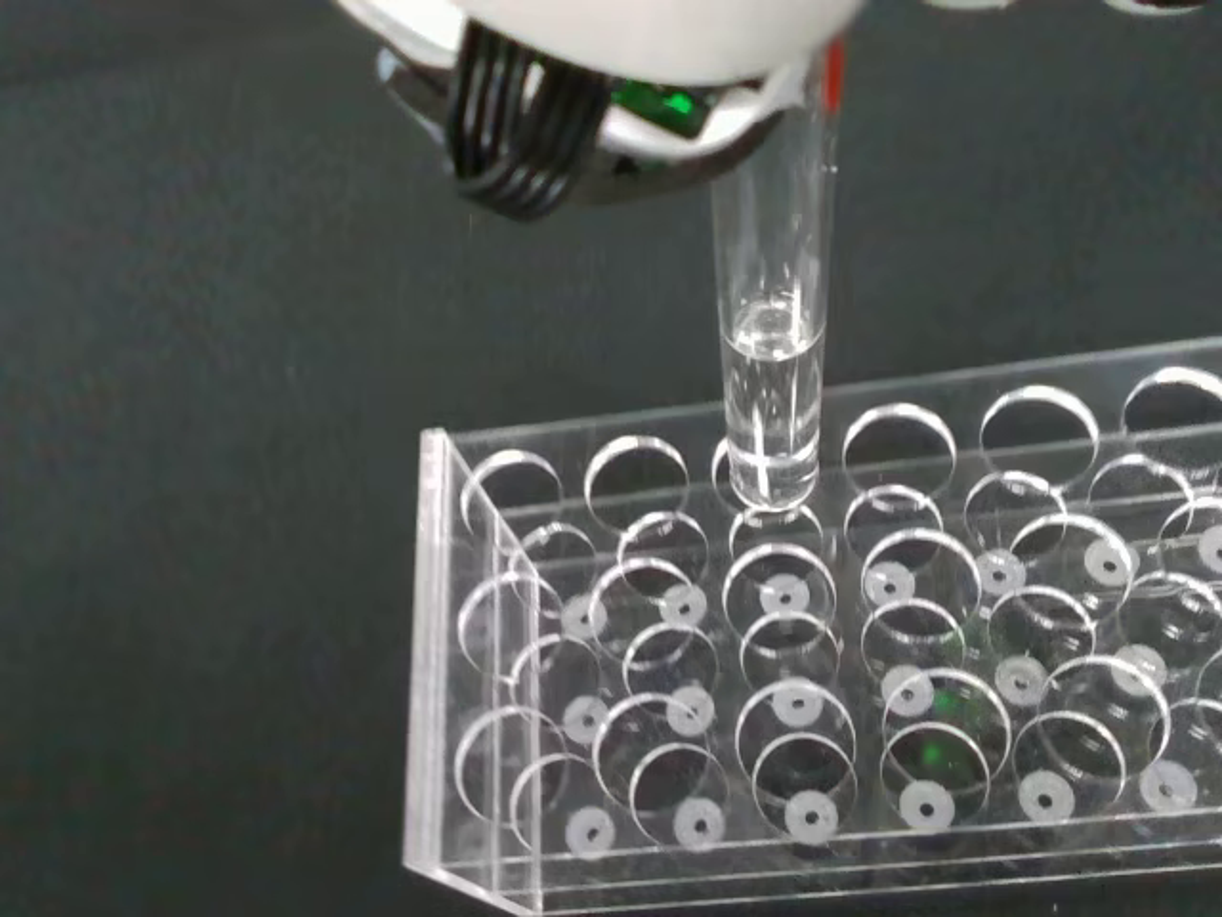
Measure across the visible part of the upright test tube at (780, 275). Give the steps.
Real span ≈ 1.5 cm
Endpoints: (714, 271), (826, 278)
Span in pixels = √((826 - 714)² + (278 - 271)²) = 112 px
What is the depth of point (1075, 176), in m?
0.316
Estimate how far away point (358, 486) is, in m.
0.312
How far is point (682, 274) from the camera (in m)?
0.324
